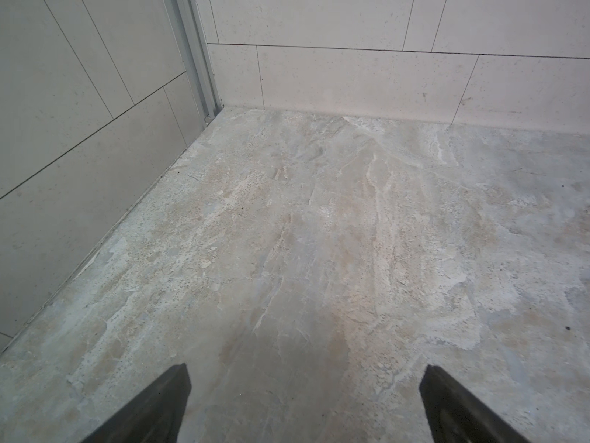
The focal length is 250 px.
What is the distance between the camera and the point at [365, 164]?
30.4 cm
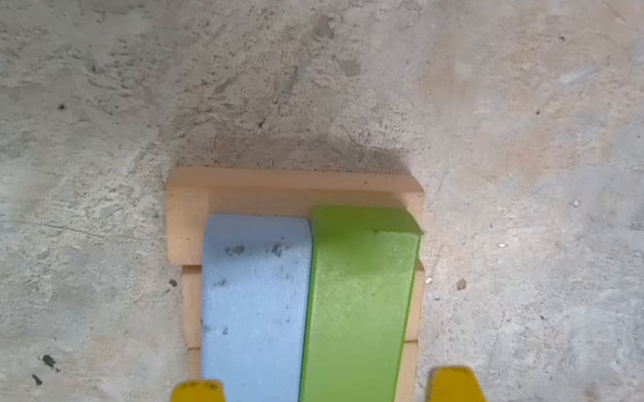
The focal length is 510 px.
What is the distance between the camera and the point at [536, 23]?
15.0 cm
